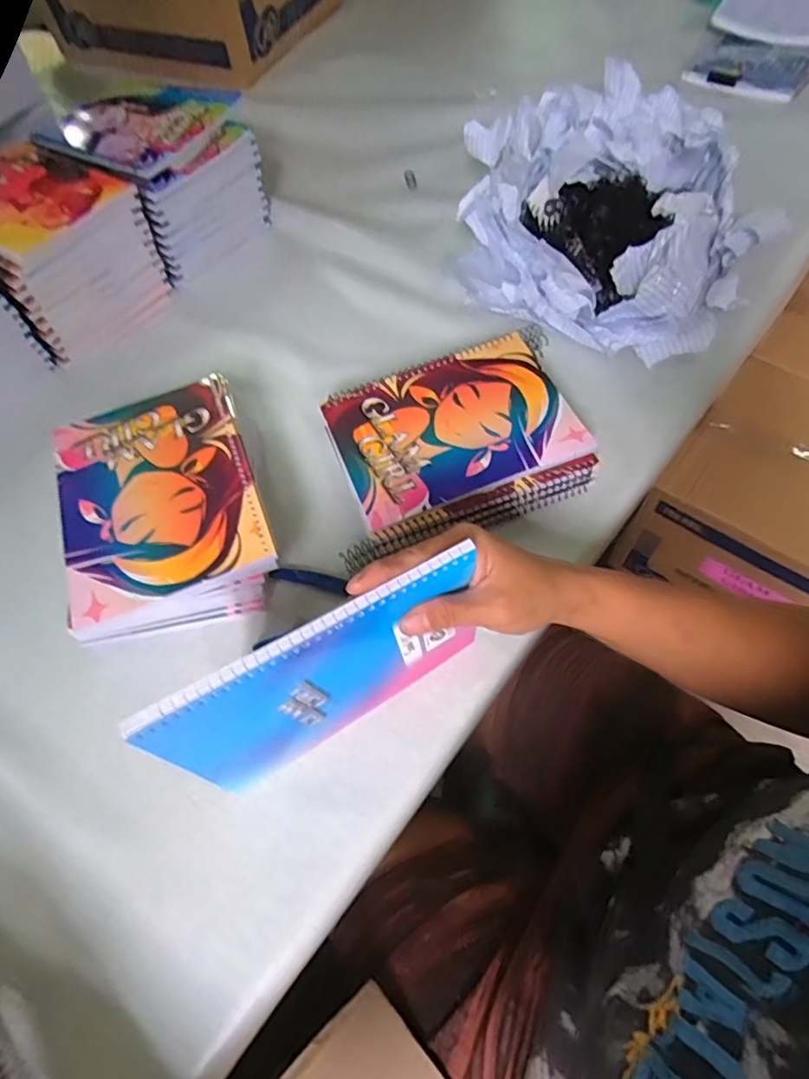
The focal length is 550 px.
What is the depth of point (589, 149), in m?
0.517
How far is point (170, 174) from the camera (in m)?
0.614
